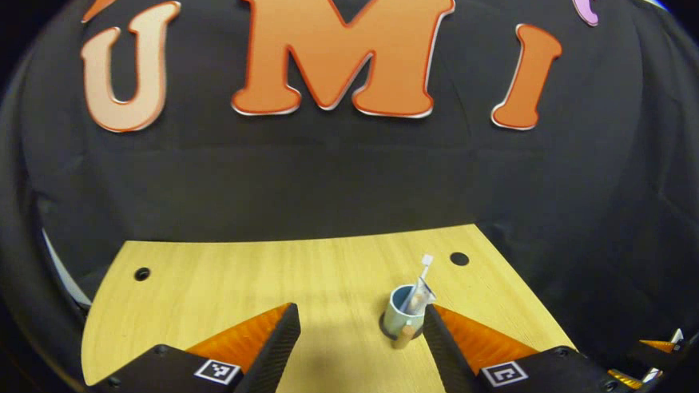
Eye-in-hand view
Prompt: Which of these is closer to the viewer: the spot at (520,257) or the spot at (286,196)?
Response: spot at (286,196)

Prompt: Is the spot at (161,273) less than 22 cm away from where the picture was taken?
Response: no

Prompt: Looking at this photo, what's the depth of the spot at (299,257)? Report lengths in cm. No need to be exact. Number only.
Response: 60

